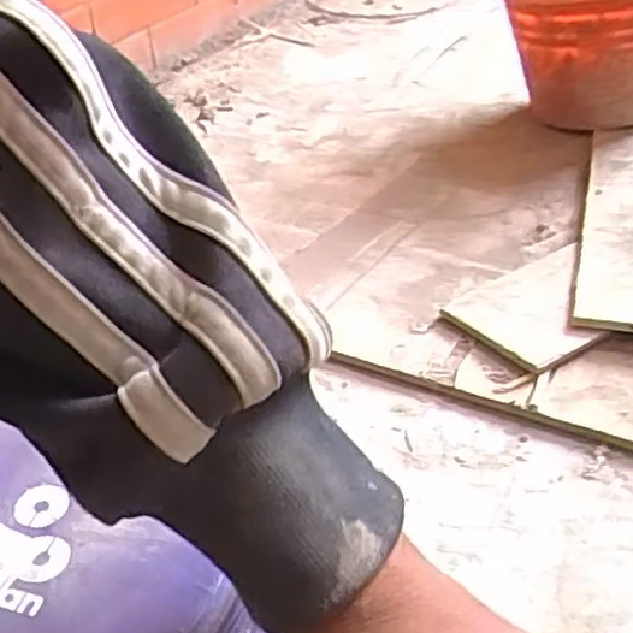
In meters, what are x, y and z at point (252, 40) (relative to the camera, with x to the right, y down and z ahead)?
(-0.109, -0.455, 1.347)

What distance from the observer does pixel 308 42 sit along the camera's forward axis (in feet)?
4.363

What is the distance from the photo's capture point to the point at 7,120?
0.567 feet

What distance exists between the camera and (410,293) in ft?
2.318

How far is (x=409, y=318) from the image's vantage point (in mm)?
677

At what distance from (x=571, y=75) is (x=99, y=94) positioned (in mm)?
847

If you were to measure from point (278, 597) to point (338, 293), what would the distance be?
555mm

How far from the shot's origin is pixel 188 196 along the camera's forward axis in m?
0.188

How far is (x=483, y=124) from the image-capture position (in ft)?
3.359

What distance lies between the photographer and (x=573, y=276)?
70.5 cm

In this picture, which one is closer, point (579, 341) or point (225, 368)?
point (225, 368)

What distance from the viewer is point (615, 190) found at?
2.698ft

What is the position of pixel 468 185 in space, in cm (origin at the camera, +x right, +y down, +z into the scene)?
(15.8, -13.6, 87.2)

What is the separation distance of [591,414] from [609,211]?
278 millimetres

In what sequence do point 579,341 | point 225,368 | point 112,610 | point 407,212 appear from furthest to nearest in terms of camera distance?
point 407,212, point 579,341, point 112,610, point 225,368

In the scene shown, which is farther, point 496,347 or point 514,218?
point 514,218

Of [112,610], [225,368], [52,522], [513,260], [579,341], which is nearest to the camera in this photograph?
[225,368]

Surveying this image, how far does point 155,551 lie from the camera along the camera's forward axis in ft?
0.853

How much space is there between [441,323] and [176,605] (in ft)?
1.496

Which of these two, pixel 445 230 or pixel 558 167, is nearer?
pixel 445 230

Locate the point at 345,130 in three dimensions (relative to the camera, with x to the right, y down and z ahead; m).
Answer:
(0.035, -0.231, 1.024)

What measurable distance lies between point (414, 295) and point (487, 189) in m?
0.218

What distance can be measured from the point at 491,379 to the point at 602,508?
12.7 cm
